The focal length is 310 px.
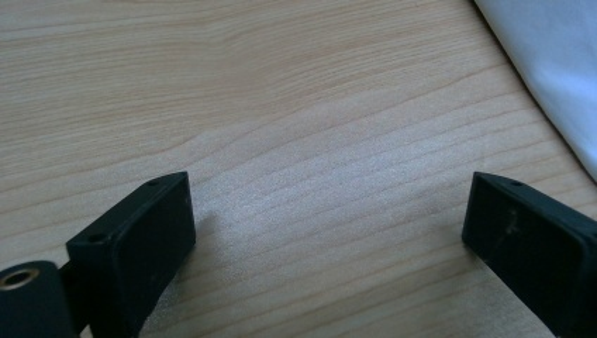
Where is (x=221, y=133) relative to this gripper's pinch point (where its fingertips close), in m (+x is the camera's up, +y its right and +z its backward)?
(0.021, -0.038, 0.000)

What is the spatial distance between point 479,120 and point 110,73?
0.500 feet

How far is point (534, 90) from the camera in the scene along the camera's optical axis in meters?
0.122

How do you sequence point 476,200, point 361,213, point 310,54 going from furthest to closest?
point 310,54, point 361,213, point 476,200

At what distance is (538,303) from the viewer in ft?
0.205

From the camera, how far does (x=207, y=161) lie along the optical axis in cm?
10.9

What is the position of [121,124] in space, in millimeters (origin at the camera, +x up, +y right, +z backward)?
(17, -69, -118)

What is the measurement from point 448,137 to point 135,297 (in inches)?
4.30

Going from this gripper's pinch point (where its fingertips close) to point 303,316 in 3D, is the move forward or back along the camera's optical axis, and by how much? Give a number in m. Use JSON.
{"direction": "back", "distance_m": 0.026}

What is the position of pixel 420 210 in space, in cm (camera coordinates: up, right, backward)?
(-1.4, 4.0, -10.1)

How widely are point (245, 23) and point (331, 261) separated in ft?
0.379

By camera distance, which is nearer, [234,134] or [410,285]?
[410,285]

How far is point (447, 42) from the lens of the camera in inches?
5.42

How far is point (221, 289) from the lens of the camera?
91 mm

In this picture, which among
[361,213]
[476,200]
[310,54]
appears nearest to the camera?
[476,200]

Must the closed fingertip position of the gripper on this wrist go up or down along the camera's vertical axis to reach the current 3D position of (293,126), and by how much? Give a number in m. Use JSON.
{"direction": "up", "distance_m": 0.024}

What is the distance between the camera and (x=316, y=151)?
110 millimetres

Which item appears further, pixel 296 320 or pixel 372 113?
pixel 372 113

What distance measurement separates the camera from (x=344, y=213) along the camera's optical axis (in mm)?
101

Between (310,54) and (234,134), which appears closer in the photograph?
(234,134)

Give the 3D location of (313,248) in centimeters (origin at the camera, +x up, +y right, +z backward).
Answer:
(-2.5, 0.4, -9.6)

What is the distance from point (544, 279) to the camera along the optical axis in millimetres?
61

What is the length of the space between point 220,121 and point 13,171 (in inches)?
2.97

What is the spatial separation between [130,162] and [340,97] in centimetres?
8.3

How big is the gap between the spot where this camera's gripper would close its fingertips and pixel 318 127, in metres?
0.023

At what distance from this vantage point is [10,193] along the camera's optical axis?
0.345 feet
